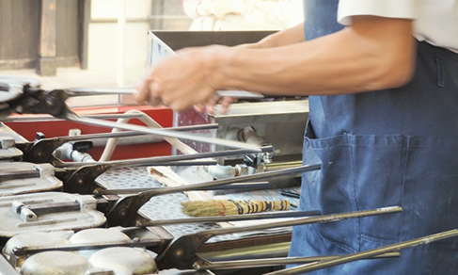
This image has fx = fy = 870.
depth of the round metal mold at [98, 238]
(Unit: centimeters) About 101.6 centimeters from the camera.
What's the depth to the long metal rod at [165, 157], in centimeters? Looks like 129.7 centimeters.
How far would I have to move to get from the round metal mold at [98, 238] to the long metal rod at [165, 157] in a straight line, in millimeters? approx 300 millimeters
